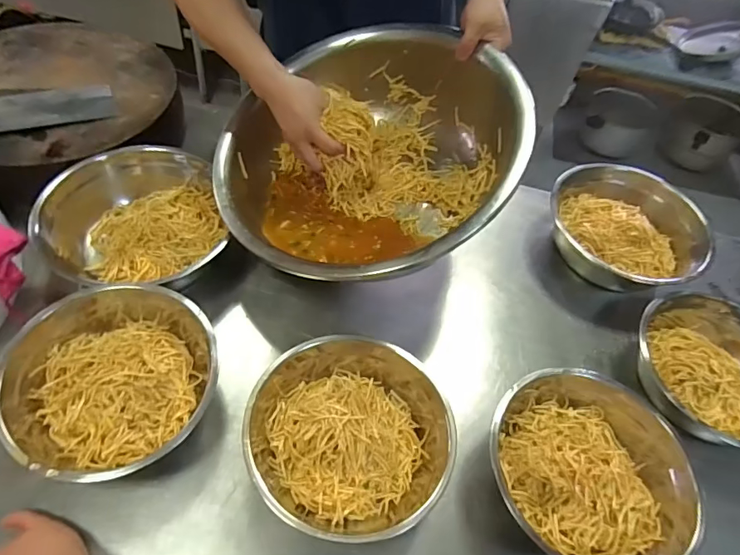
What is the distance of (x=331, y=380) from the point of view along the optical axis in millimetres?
596

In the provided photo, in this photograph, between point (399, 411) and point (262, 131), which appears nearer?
point (399, 411)

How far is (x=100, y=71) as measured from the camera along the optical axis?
826mm

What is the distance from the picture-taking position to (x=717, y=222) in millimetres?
2372

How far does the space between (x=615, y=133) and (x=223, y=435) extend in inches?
87.47

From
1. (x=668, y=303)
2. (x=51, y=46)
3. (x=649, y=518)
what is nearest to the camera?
(x=649, y=518)

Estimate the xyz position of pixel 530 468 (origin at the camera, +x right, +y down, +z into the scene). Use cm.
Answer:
(18.6, 22.4, 54.8)

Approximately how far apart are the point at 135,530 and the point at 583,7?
5.679ft

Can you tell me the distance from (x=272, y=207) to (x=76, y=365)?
357 mm

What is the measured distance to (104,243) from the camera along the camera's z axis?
0.693 m

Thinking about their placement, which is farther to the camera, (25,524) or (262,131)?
(262,131)

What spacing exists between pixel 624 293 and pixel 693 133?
6.133 ft

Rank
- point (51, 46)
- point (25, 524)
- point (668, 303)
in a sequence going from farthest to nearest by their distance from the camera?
1. point (51, 46)
2. point (668, 303)
3. point (25, 524)

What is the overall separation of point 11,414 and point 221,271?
0.316 meters

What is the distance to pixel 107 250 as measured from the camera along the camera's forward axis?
26.68 inches

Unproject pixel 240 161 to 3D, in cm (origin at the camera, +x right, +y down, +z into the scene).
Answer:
(-19.9, -17.4, 72.3)

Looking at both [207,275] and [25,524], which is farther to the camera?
[207,275]

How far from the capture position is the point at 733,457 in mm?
580

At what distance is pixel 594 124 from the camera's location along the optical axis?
218.0 centimetres

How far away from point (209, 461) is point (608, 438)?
19.40 inches

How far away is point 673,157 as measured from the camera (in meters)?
2.300

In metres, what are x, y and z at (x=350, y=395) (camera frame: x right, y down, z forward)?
(-0.024, 0.145, 0.569)

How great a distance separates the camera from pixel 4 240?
59.7 centimetres
